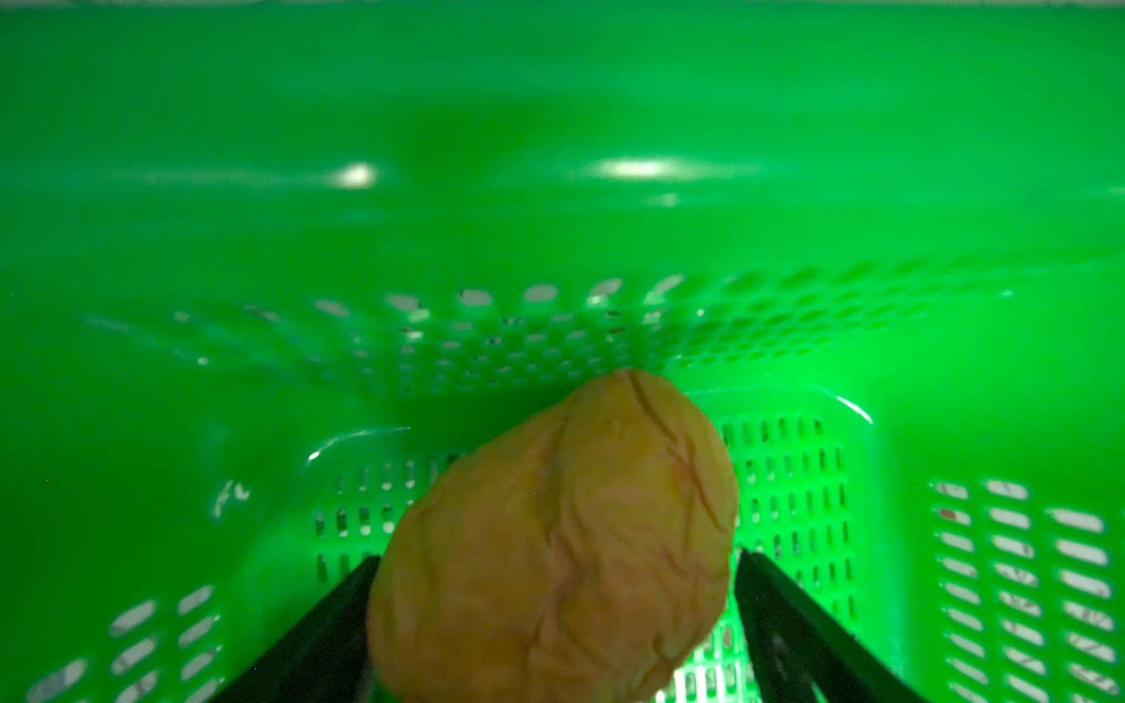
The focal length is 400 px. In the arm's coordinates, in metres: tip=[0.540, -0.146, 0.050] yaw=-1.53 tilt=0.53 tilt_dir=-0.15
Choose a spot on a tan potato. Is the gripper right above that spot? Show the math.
Tan potato: at (552, 579)
Going straight down, the gripper lands at: (559, 580)
Gap right in the image ≈ -0.004 m
Gap up in the image ≈ 0.011 m
Image right, in the arm's axes = (cos(yaw), sin(yaw)) = (cos(-1.53), sin(-1.53)) = (0.041, -0.999)
Image up, in the arm's axes = (-sin(yaw), cos(yaw)) = (0.999, 0.041)
Move = gap right × image right + gap up × image up = -0.004 × (0.041, -0.999) + 0.011 × (0.999, 0.041) = (0.011, 0.004) m
New position = tip + move = (0.540, -0.146) + (0.011, 0.004) = (0.551, -0.142) m
Length of the move = √(0.011² + 0.004²) = 0.012 m
Lined up (within 0.02 m)? 0.012 < 0.02, so yes
